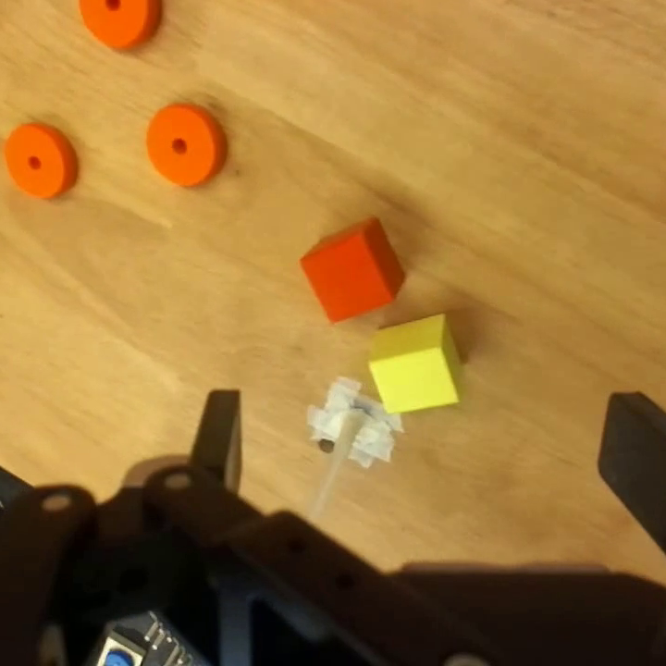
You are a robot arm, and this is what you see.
How much distance separates the camera from the yellow block at 415,375?
A: 30 cm
B: 63 cm
A
To grasp the red-orange block at 351,277, what opening width is needed?
A: 6 cm
B: 8 cm
C: 4 cm
C
Estimate the camera's range to the red-orange block at 351,277.
A: 3 cm
B: 14 cm
C: 29 cm
D: 7 cm
C
